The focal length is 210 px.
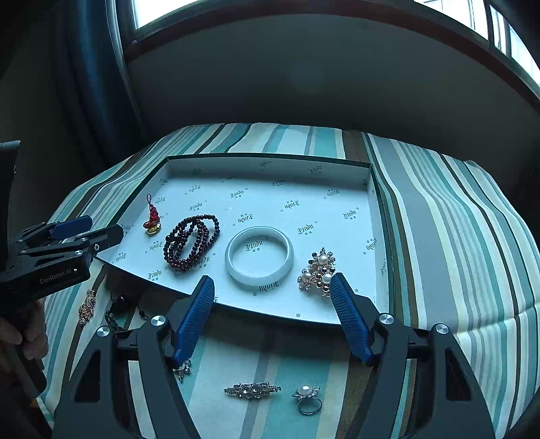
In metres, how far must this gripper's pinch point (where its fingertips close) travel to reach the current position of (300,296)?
0.062

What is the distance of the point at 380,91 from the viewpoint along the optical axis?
48.9 cm

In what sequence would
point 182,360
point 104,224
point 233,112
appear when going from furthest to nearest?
1. point 233,112
2. point 104,224
3. point 182,360

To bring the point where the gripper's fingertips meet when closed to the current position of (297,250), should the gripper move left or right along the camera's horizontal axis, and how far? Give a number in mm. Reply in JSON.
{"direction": "right", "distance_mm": 25}

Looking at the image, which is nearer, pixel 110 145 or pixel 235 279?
pixel 235 279

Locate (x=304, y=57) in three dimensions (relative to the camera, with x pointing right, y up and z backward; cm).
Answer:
(9.9, 52.0, -47.7)

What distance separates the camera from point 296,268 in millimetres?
199

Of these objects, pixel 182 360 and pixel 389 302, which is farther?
pixel 389 302

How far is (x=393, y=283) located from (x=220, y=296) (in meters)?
0.154

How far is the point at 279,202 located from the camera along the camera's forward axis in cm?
26.1

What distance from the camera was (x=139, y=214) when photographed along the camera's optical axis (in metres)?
0.270

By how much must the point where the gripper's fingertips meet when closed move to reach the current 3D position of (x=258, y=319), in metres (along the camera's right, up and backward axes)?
(-0.013, -0.044, -0.037)

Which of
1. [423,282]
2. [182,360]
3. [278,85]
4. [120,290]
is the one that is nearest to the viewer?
[182,360]

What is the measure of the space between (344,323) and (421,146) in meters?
0.784

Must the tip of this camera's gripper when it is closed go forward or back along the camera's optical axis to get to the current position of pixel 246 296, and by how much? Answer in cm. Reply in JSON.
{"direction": "forward", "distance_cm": 5.4}

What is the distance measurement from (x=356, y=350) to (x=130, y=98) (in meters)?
1.025

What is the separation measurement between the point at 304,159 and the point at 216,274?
0.611 ft

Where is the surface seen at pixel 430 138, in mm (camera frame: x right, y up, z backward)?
(576, 319, -537)

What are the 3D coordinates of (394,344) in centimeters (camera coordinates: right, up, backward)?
(4.5, -4.4, -5.7)

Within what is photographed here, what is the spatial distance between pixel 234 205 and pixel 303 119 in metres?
0.536

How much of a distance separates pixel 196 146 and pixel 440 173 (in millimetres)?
555

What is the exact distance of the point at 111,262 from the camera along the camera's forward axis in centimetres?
21.4

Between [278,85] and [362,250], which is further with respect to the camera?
[278,85]

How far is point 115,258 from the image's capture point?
0.220 m

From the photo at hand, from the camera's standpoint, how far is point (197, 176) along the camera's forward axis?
31.8cm

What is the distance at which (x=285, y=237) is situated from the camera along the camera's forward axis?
8.30 inches

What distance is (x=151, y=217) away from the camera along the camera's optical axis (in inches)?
9.68
